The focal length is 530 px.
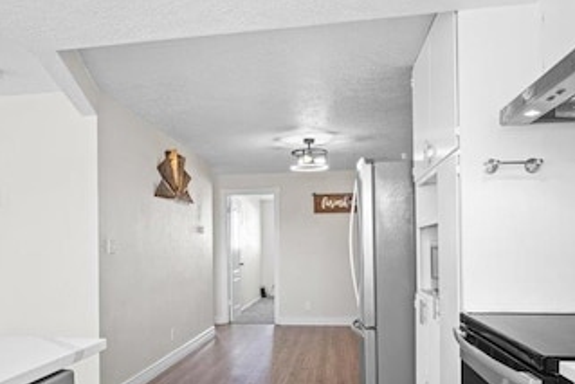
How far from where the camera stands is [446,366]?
2396mm

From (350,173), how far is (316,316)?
86.9 inches

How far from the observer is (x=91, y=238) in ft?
12.3

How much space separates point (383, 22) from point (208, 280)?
4.60m

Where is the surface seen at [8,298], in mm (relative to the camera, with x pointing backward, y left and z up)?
(-3801, 2111, -806)

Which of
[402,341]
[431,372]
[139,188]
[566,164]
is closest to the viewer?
[566,164]

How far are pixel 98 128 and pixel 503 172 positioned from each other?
9.23 feet

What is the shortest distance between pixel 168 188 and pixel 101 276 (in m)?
1.63

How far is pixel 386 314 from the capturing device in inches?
138

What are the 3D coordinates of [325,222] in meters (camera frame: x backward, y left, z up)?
(-8.09, -0.55, -0.50)

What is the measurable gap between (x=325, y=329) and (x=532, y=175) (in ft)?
18.8

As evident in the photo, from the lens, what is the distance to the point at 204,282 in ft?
21.9

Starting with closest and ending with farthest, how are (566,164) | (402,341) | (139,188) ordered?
(566,164)
(402,341)
(139,188)

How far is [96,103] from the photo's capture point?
3.87 metres

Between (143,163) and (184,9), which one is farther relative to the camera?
(143,163)

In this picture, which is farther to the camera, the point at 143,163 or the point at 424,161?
the point at 143,163

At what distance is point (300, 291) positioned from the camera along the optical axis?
8034 mm

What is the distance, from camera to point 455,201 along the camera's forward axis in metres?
2.34

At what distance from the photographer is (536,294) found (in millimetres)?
2176

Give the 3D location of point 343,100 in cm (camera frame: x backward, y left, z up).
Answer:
(-443, -43, 71)

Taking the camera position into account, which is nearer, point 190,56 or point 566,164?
point 566,164

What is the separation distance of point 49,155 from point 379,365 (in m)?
2.79

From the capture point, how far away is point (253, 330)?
7.44m
